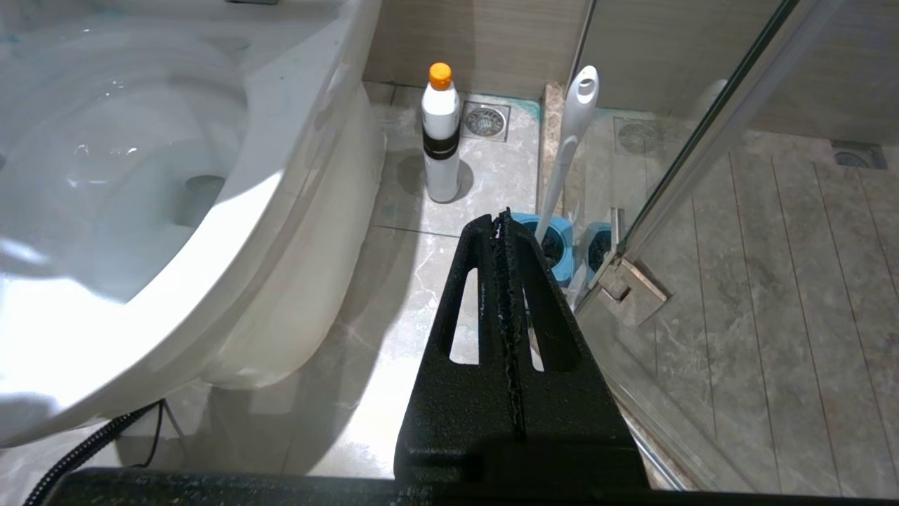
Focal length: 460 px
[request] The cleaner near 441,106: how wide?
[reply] 5.5 cm
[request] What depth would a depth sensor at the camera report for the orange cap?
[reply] 62.6 cm
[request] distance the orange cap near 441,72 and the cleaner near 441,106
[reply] 4.5 cm
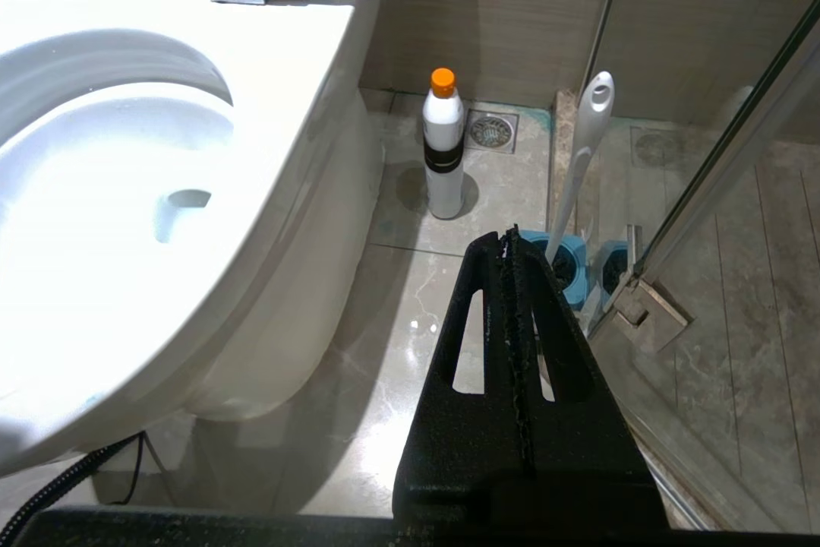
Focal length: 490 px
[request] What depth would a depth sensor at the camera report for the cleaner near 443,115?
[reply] 64.9 cm
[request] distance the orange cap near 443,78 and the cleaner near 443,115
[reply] 4.5 cm
